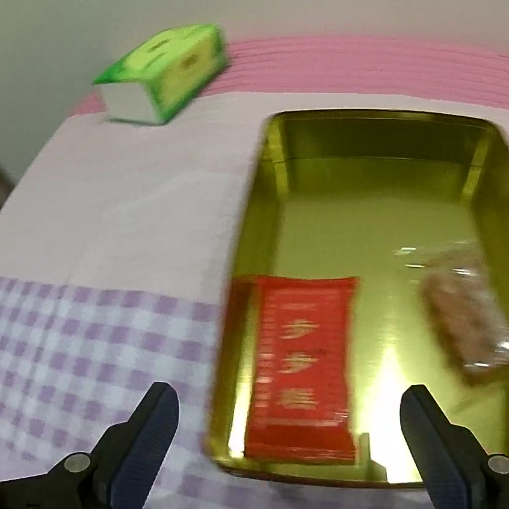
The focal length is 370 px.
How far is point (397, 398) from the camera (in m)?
0.185
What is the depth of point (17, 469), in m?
0.184
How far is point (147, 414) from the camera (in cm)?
8.8
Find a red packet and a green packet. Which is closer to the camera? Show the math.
Red packet: at (301, 393), depth ≈ 18.3 cm
Green packet: at (153, 81), depth ≈ 29.9 cm
Compare the depths: 18.3 < 29.9
Answer: red packet
